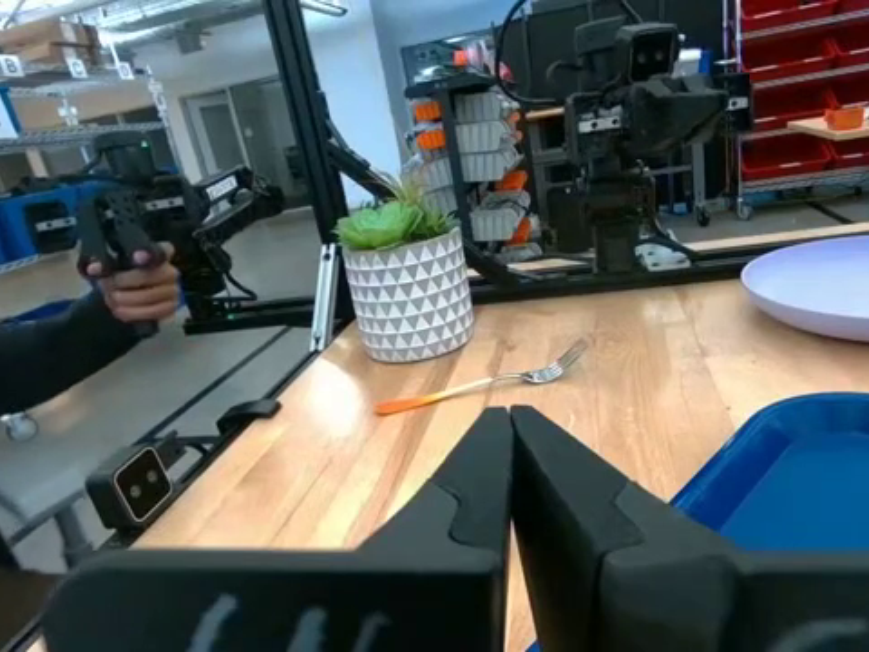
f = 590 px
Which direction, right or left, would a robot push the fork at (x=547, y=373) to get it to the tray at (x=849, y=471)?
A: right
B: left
A
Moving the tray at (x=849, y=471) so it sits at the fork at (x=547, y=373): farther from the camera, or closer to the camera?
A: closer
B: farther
B
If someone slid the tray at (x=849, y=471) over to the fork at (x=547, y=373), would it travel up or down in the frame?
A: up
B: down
A
